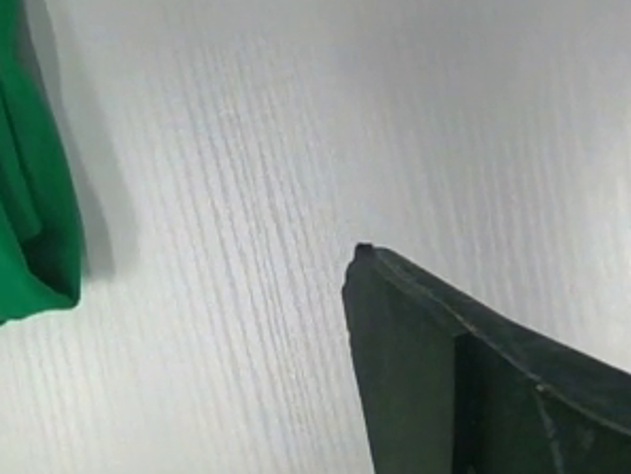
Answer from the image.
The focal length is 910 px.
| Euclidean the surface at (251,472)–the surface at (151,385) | 41 mm |
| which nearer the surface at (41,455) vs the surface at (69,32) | the surface at (69,32) |
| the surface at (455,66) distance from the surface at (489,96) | 11 mm |
